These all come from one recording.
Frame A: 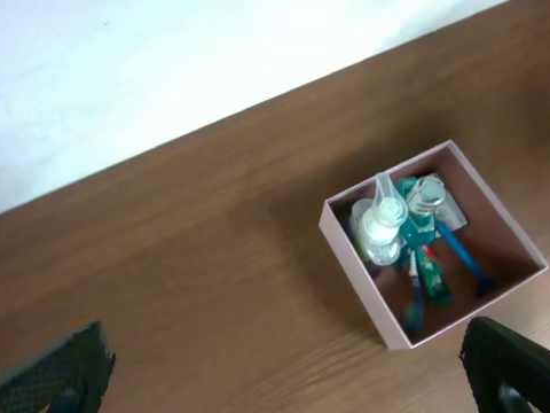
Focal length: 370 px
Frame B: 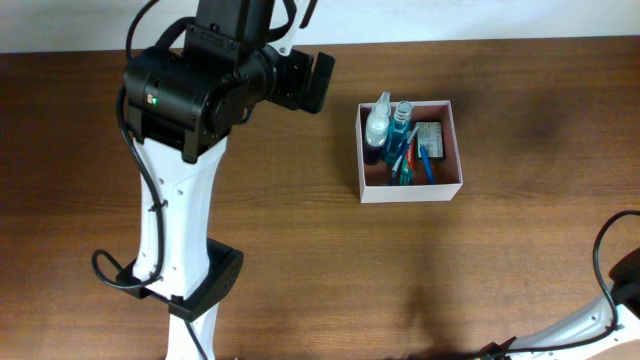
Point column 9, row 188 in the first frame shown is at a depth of 539 millimeters.
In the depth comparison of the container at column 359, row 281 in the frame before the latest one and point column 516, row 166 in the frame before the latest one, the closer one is the container at column 359, row 281 in the frame before the latest one.
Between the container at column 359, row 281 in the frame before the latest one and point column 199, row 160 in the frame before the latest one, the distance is 308 millimeters.
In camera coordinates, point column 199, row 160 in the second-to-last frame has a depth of 592 millimeters.
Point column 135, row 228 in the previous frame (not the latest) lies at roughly 554 millimeters from the camera.
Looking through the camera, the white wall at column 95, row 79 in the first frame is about 452 millimeters away.
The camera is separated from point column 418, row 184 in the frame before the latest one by 365 millimeters.
